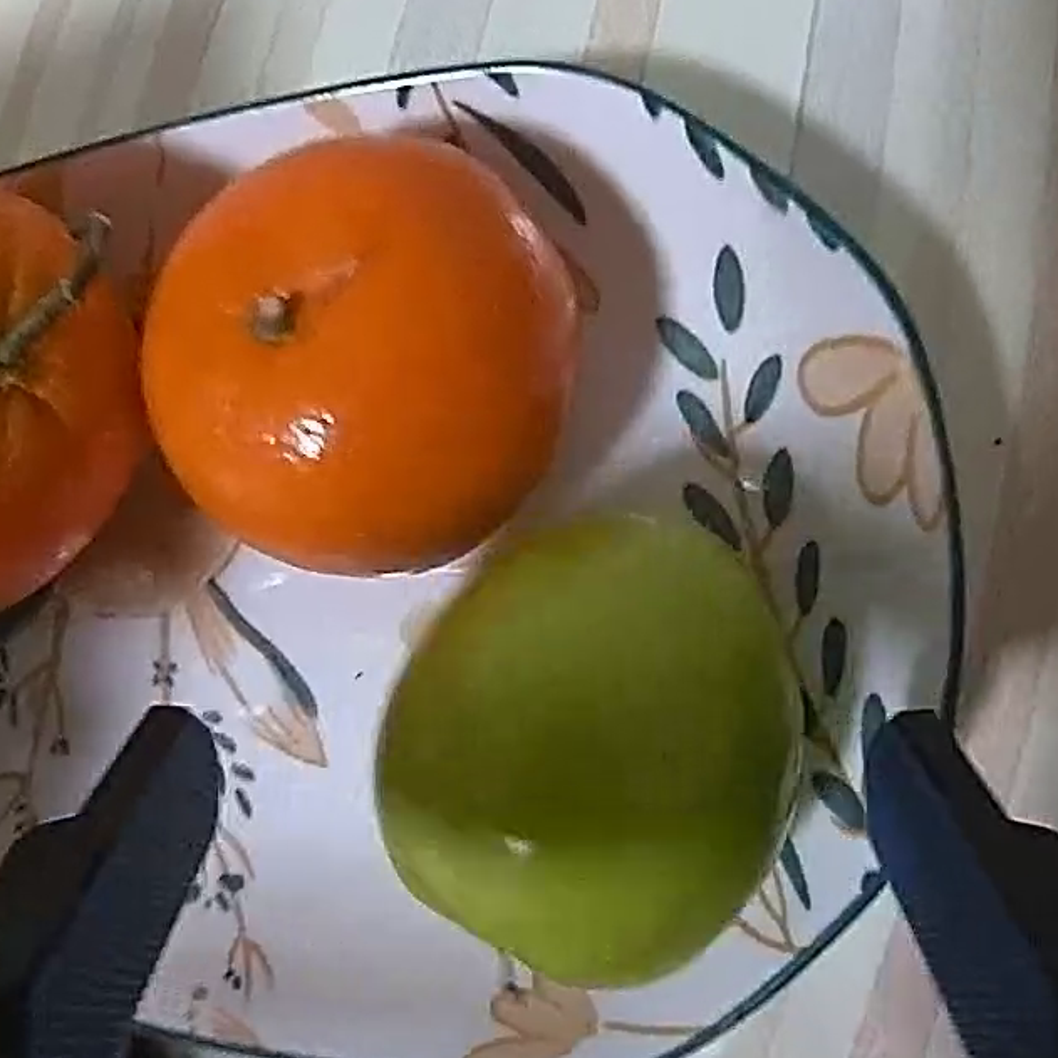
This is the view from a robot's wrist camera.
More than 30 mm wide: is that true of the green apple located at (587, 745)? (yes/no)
Yes
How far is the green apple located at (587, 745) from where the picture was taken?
Approximately 117 mm
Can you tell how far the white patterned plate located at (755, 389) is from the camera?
Approximately 151 mm
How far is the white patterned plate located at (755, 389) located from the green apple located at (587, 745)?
Approximately 61 mm
